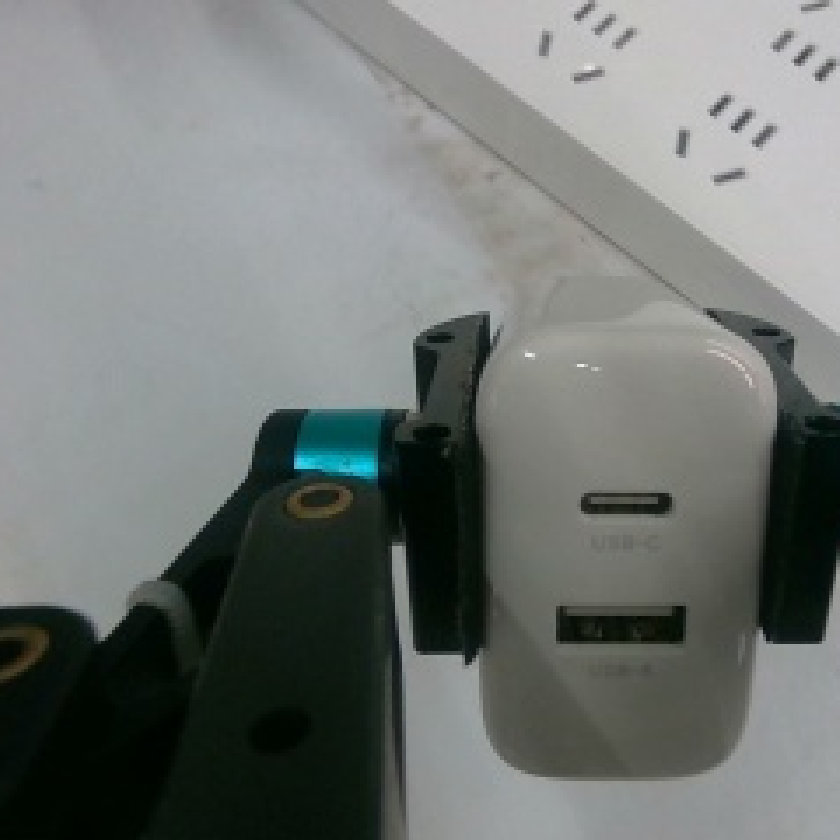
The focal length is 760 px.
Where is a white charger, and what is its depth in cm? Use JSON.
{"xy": [624, 393], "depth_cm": 8.4}
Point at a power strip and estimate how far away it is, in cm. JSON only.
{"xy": [799, 148], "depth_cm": 17.5}
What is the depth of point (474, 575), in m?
0.092
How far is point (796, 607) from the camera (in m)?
0.090
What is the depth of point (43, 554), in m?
0.175
